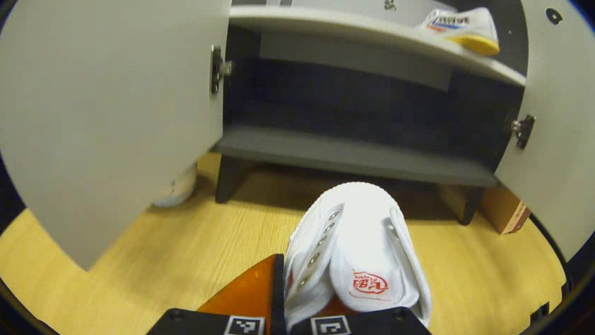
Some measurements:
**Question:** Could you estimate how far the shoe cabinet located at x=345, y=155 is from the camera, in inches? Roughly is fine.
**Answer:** 12in

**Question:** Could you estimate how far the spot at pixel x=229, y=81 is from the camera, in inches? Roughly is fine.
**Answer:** 11in

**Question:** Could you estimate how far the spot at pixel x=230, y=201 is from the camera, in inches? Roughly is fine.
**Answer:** 14in

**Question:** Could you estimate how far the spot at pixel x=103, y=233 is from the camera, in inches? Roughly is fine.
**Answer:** 4in

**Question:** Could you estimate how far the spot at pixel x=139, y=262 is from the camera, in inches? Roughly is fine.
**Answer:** 9in

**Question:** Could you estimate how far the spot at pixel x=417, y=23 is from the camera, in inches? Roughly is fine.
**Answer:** 15in

